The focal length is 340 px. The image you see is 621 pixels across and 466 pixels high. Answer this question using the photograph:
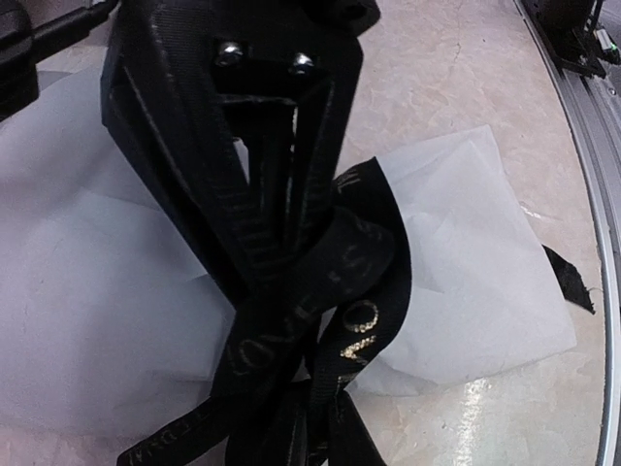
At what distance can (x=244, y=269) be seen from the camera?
0.082m

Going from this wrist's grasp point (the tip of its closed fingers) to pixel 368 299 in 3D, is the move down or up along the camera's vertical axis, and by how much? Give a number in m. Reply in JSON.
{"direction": "up", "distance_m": 0.034}

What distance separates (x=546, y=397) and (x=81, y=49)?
2.054 ft

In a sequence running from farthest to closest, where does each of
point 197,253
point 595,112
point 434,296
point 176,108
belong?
point 595,112, point 434,296, point 197,253, point 176,108

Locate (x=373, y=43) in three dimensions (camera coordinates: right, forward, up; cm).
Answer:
(5.9, 28.8, 18.1)

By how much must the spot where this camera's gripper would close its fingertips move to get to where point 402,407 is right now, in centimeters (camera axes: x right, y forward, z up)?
(4.2, 5.0, -3.1)

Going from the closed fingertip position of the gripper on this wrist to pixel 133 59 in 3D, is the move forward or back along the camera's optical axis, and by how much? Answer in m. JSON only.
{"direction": "back", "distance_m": 0.030}

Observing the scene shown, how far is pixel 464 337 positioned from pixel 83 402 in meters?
0.144

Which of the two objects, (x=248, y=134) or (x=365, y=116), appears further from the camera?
(x=365, y=116)

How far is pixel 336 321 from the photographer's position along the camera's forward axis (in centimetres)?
8.3

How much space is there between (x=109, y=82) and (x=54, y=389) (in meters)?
0.111

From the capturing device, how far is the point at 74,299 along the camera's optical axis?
98 millimetres

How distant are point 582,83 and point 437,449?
0.360 metres

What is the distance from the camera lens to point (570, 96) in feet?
0.792

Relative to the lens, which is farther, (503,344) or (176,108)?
(503,344)

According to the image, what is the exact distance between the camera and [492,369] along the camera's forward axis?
0.113 metres

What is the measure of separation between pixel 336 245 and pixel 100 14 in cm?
9.3

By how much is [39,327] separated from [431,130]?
0.816ft

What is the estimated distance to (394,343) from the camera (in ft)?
0.356

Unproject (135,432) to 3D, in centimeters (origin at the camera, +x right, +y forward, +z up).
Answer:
(-6.8, 10.5, -7.7)

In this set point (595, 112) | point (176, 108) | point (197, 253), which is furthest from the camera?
point (595, 112)

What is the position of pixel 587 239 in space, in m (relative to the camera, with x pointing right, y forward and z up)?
(0.182, 0.174, -0.004)

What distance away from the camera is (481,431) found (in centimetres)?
13.3

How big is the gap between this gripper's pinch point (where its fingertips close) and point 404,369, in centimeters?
3.5

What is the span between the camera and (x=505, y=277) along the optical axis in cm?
13.7

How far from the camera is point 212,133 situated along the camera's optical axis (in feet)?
0.229

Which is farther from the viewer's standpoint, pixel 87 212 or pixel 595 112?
pixel 595 112
